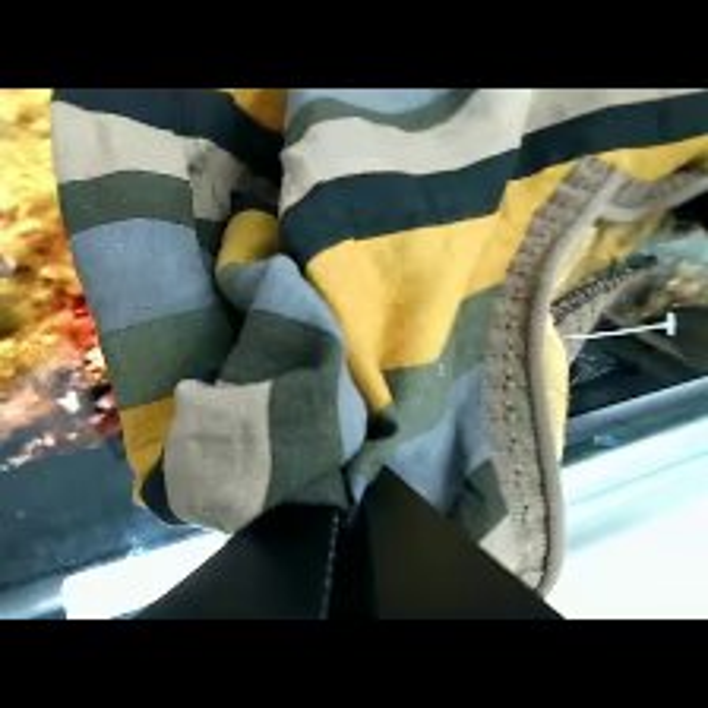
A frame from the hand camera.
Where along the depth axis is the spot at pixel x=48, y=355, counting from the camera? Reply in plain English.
About 229 millimeters.
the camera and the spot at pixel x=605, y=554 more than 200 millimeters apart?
Yes.
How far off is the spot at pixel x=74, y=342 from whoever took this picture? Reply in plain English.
The camera is 231 millimeters from the spot at pixel x=74, y=342.
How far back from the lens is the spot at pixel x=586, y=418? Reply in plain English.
Depth: 359 millimeters.
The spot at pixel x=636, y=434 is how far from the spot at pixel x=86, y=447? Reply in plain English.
263 millimeters or so.
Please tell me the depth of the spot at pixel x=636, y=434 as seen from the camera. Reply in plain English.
Estimated at 374 millimeters.
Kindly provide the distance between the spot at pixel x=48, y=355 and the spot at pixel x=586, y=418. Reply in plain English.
245 millimeters or so.
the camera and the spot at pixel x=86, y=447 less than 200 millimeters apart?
No.
